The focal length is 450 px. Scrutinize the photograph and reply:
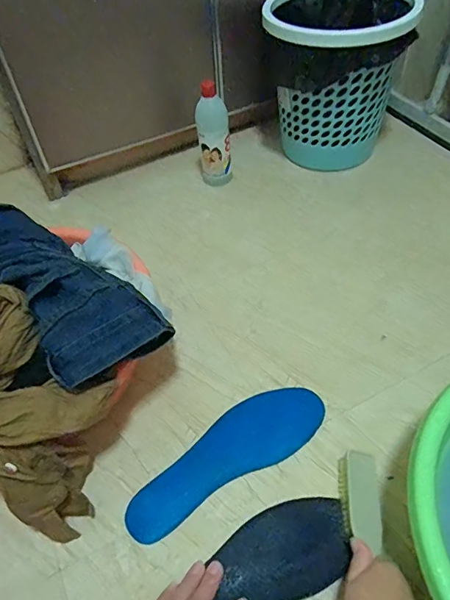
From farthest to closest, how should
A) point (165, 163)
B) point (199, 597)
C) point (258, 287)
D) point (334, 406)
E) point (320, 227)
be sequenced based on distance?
point (165, 163) → point (320, 227) → point (258, 287) → point (334, 406) → point (199, 597)

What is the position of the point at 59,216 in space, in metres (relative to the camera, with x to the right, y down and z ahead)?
(-0.325, -0.165, 0.895)

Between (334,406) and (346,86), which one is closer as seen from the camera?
(334,406)

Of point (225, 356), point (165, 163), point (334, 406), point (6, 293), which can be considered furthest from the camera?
point (165, 163)

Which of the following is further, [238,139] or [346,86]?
[238,139]

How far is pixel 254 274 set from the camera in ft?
2.491

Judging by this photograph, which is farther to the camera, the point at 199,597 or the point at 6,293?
the point at 6,293

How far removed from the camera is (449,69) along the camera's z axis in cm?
88.4

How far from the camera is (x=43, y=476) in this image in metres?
0.477

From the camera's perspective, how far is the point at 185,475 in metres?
0.562

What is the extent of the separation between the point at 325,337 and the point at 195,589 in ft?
1.202

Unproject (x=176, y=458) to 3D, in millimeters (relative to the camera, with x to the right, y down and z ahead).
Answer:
(-61, 201, 577)

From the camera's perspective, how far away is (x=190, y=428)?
60.2cm

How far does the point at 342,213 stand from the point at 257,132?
32.7cm

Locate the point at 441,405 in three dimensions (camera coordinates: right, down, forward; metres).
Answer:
(0.219, 0.107, 0.459)

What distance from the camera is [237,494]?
541 millimetres

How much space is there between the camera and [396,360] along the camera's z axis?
2.080 feet

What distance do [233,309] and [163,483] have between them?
0.282 metres

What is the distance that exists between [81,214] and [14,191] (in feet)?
0.566

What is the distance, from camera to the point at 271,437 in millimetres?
584

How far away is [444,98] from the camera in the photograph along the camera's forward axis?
35.76 inches

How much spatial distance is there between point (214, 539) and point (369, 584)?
0.558 ft

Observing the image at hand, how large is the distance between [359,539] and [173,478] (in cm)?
22.4
